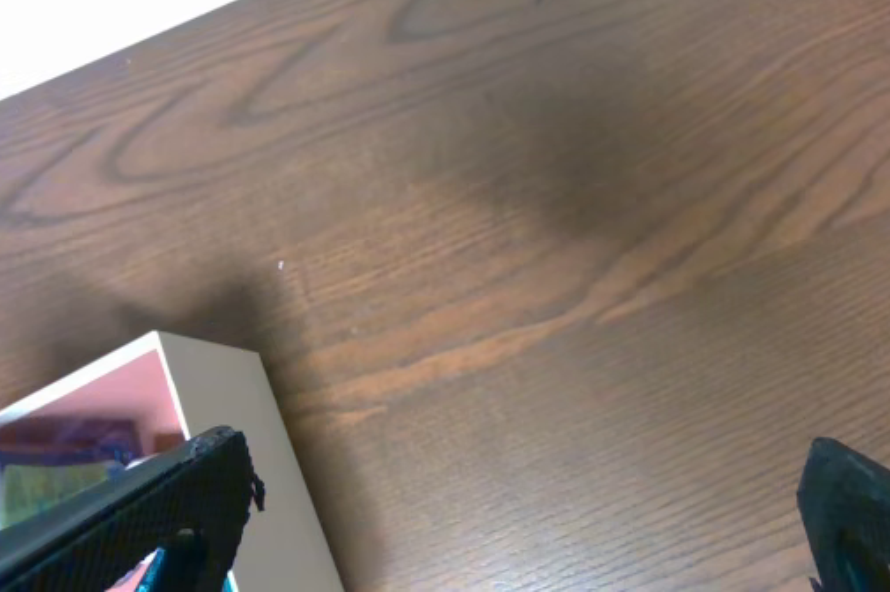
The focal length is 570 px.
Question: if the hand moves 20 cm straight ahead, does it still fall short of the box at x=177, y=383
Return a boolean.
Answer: false

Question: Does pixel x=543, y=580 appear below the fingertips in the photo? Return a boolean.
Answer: true

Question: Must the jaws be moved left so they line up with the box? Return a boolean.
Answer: true

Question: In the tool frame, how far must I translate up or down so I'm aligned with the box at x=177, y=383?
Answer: down by 9.4 cm

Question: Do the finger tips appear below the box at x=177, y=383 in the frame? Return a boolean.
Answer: true

